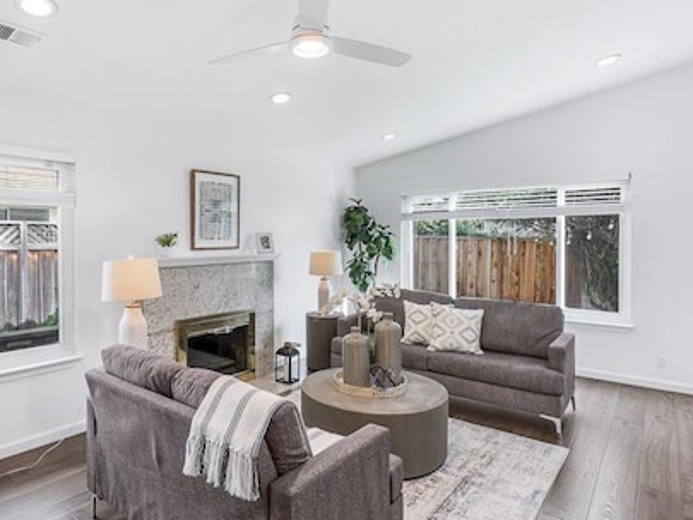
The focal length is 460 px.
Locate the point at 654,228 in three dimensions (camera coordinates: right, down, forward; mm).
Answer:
(2881, -323, 4868)

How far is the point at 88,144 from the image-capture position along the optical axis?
3235mm

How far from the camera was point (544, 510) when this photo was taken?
2750 millimetres

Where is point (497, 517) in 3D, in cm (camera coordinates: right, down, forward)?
(76, 135, 265)

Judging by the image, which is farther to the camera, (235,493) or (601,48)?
(601,48)

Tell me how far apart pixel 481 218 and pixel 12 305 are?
191 inches

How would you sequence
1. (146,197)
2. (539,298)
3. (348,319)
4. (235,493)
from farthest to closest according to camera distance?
(539,298) > (348,319) > (146,197) > (235,493)

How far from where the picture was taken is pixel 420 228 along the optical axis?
6232mm

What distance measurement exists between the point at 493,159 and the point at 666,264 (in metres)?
1.91

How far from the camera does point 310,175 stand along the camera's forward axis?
5.67 m

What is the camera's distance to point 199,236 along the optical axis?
13.7ft

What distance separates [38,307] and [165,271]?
1.00m

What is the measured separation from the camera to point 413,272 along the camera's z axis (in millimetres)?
6353

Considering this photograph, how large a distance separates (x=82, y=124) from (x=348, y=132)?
8.70 ft

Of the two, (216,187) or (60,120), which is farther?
(216,187)

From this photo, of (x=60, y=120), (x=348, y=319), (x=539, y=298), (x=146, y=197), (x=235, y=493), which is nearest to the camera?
(x=235, y=493)

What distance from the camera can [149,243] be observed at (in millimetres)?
3733

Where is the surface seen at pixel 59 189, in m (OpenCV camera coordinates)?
(-2.11, -0.52, 3.12)

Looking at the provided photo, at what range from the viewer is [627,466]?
10.9 ft

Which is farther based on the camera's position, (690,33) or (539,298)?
(539,298)

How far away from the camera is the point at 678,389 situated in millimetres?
4827

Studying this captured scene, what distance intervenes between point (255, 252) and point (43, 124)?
7.75 feet

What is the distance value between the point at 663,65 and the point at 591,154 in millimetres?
938
